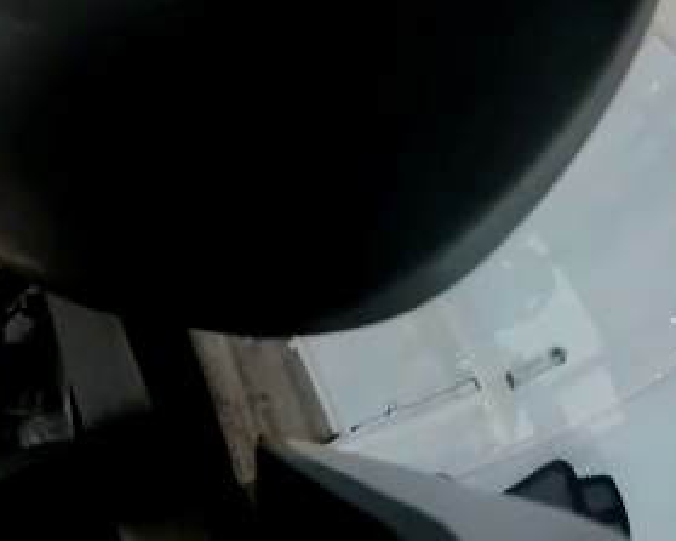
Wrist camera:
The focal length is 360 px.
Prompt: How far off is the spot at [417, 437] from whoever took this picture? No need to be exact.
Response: 63 in

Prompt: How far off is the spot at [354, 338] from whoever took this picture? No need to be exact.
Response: 77 in

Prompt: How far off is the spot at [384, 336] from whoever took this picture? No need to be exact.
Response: 74 in

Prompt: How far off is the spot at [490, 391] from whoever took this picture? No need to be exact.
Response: 58 in

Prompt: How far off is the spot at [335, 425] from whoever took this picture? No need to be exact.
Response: 76 in

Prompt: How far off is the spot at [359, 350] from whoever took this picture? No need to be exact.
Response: 76 in

